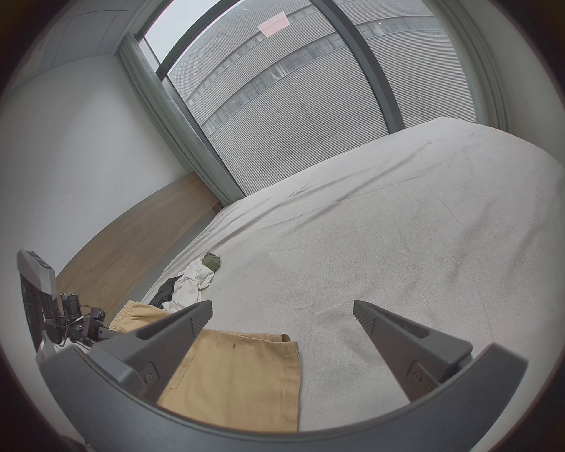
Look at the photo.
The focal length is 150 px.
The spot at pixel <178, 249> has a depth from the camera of 1.02 m.
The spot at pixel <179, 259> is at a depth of 0.82 m.
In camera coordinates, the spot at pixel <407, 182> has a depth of 0.32 m.
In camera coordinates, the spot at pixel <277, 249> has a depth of 0.41 m.
